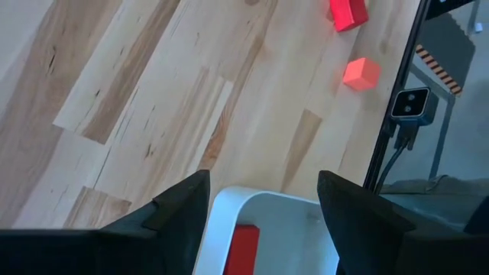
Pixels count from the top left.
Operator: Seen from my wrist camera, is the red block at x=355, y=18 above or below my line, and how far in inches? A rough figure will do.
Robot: Up 4 inches.
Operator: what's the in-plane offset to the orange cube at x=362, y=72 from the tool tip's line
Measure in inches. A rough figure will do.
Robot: Right 5 inches and up 1 inch.
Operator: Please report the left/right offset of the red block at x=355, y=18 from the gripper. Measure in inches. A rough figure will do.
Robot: Right 5 inches.
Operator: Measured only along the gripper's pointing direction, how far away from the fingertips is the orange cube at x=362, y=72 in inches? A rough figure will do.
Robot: 9 inches.
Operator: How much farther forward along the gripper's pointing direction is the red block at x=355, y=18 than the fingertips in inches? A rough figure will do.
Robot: 10 inches.
